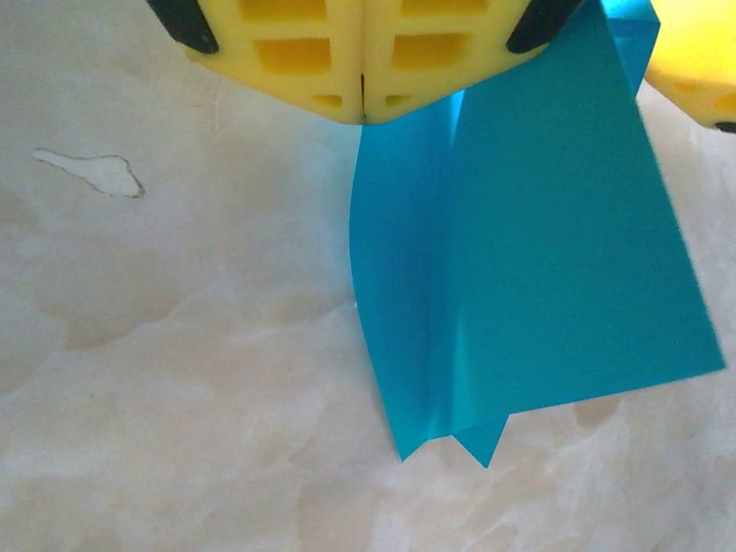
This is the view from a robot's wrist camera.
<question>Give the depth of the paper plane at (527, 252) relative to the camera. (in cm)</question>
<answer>7.2 cm.</answer>
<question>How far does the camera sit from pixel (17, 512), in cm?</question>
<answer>7.4 cm.</answer>
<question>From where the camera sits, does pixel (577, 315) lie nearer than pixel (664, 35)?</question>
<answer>Yes.</answer>
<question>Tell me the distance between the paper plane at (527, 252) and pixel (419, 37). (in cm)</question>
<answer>3.8 cm.</answer>
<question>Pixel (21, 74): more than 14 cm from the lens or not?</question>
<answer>No.</answer>
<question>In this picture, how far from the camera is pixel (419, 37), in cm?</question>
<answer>7.2 cm.</answer>
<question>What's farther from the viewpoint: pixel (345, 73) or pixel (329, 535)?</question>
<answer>Pixel (329, 535).</answer>
